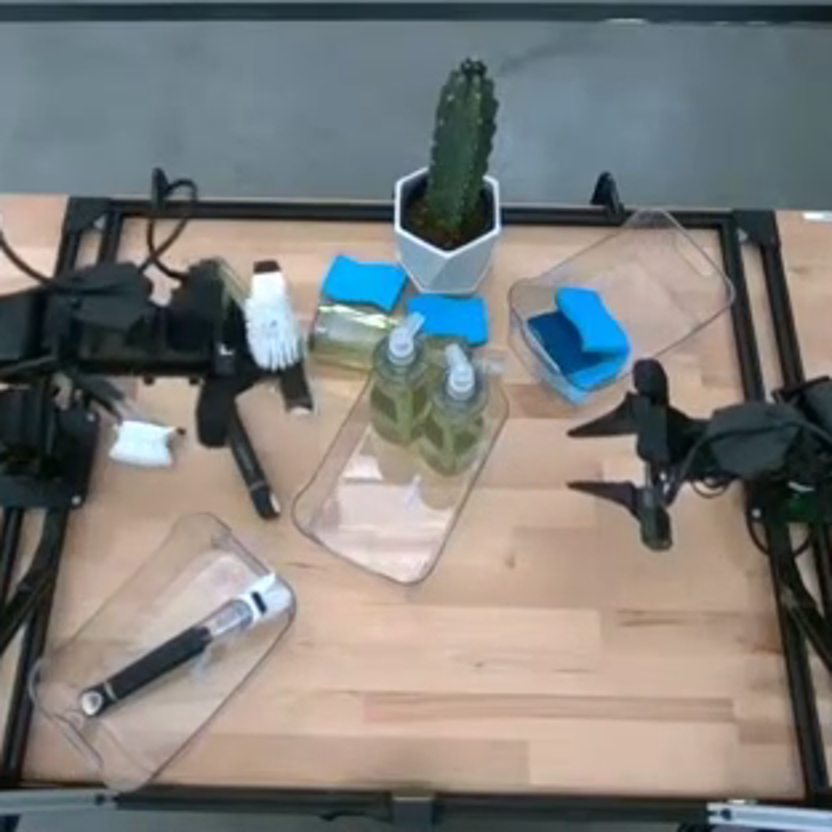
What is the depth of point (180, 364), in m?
0.77
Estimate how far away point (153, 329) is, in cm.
75.7
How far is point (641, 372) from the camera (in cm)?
85.2
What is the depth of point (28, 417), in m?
0.92
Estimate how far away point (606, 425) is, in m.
0.87
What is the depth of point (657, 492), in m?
0.82
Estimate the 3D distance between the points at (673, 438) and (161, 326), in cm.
47.3
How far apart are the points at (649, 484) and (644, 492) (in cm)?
1.2
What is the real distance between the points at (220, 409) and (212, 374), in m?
0.06
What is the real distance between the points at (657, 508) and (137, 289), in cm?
50.5
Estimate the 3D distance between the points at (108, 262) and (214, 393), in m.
0.14
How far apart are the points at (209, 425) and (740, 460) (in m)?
0.45
